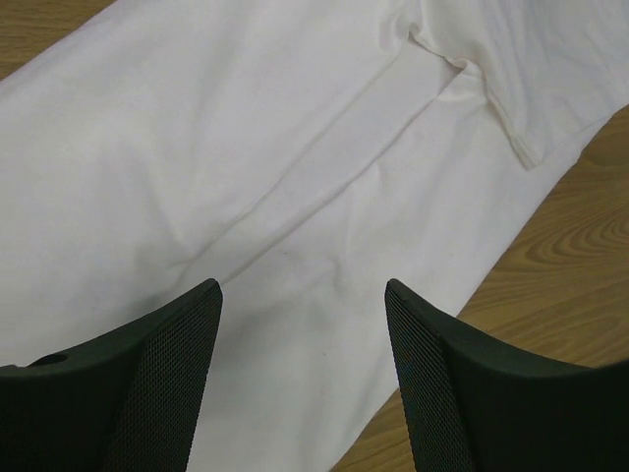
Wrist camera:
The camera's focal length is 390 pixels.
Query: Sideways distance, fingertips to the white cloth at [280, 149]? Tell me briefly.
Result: Around 14 mm to the left.
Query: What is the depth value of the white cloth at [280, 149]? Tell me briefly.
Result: Somewhere near 211 mm.
